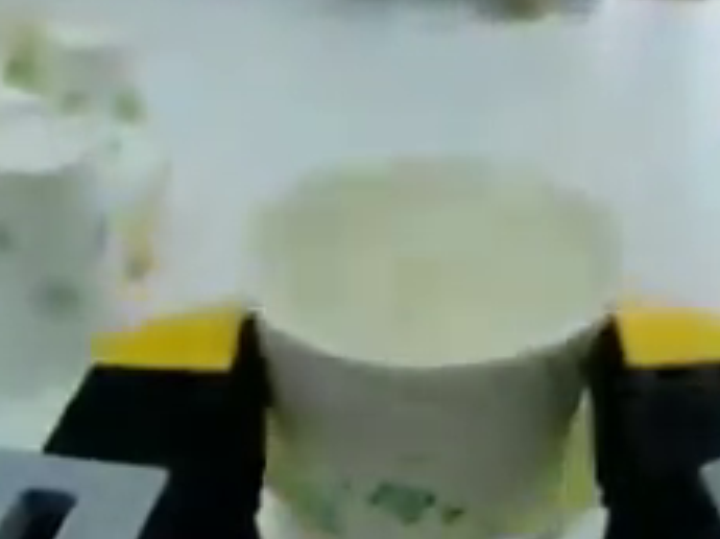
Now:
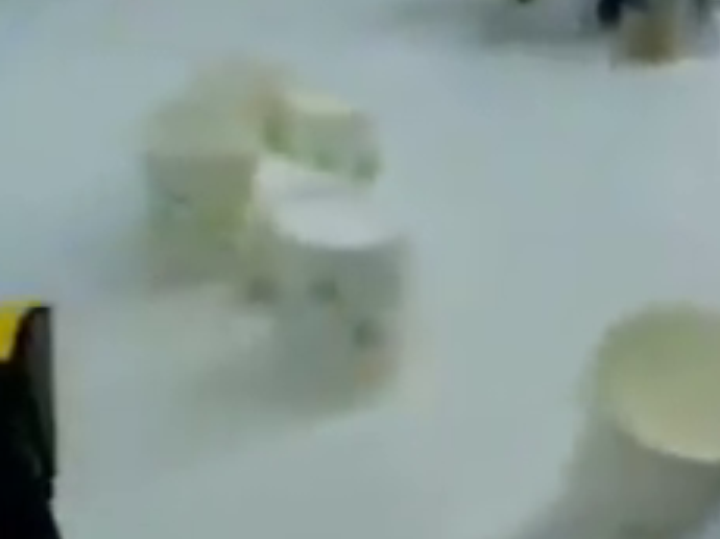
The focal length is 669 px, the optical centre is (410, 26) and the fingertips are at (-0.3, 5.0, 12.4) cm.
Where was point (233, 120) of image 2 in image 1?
out of view
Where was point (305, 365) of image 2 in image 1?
out of view
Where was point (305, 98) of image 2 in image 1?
[68, 30]
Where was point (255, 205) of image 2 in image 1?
out of view
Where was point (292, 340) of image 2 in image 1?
out of view
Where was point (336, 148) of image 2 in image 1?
[93, 85]
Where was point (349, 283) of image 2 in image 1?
[26, 228]
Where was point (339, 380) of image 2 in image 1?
[23, 354]
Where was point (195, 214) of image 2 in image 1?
out of view
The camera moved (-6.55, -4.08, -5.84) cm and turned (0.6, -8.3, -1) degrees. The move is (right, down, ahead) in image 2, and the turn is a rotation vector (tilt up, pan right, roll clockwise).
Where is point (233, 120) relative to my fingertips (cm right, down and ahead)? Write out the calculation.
Match in image 1: out of view, so can't triangulate
Depth ≈ 34.2 cm
Right of the camera ≈ -9.3 cm
Down from the camera ≈ 5.0 cm
From the fingertips = (right, down, depth) - fingertips = (-9.3, 5.0, 34.2) - (-0.3, 5.0, 12.4) = (-9.0, 0.0, 21.8) cm
Between the fingers? no
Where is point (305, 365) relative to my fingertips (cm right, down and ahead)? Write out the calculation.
Match in image 1: out of view, so can't triangulate
Depth ≈ 25.6 cm
Right of the camera ≈ -4.5 cm
Down from the camera ≈ 14.4 cm
From the fingertips = (right, down, depth) - fingertips = (-4.5, 14.4, 25.6) - (-0.3, 5.0, 12.4) = (-4.2, 9.4, 13.2) cm
Between the fingers? no
